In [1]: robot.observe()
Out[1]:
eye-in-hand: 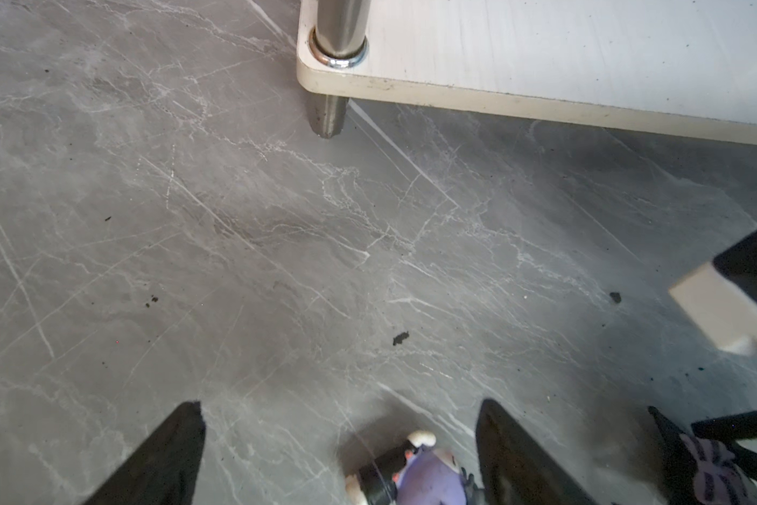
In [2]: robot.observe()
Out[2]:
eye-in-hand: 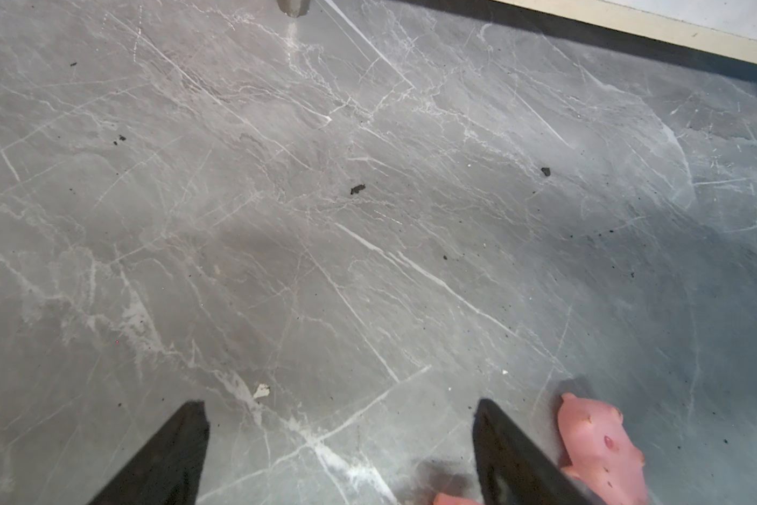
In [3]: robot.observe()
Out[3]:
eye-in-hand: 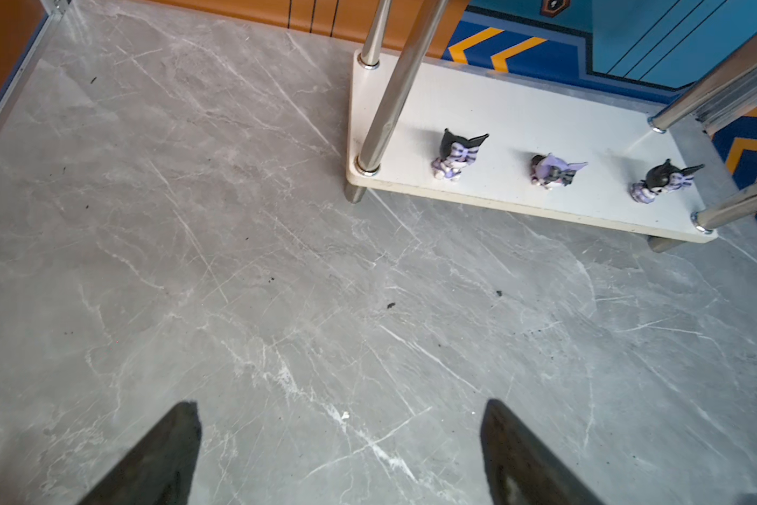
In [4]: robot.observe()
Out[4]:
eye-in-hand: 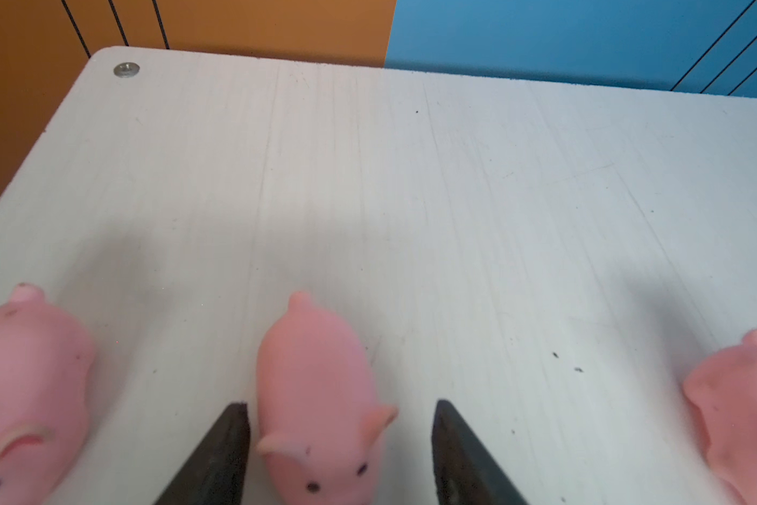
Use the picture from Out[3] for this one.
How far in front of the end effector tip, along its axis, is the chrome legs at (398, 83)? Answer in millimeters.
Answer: 254
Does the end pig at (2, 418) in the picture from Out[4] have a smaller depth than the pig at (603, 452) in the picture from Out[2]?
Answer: yes
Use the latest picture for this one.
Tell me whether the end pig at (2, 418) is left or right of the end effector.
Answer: left
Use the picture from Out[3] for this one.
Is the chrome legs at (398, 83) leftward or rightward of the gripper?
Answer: right
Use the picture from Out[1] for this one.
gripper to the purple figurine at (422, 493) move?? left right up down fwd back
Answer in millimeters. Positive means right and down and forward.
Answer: [+36, +79, +25]
